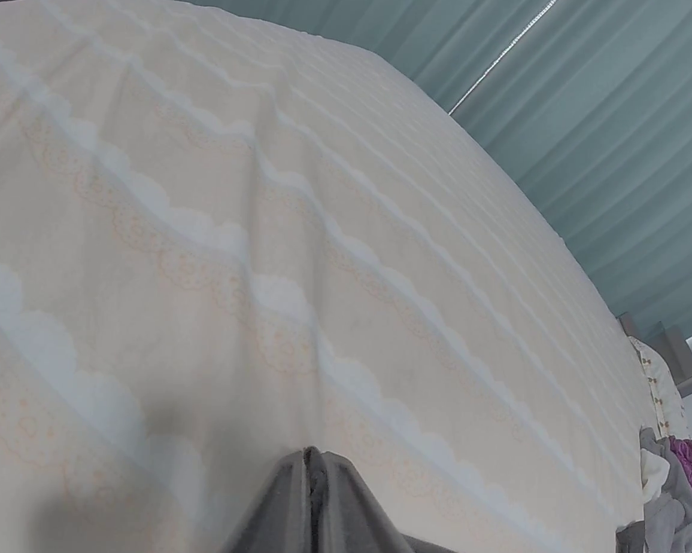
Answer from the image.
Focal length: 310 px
> Which is at less depth: the point at (548, 381) or the point at (385, 500)?
A. the point at (385, 500)
B. the point at (548, 381)
A.
> which one closer to camera, the point at (543, 349) or the point at (52, 222)?
A. the point at (543, 349)
B. the point at (52, 222)
B.
> Which is more close to camera, the point at (225, 125) or the point at (211, 471)?
A. the point at (211, 471)
B. the point at (225, 125)
A.
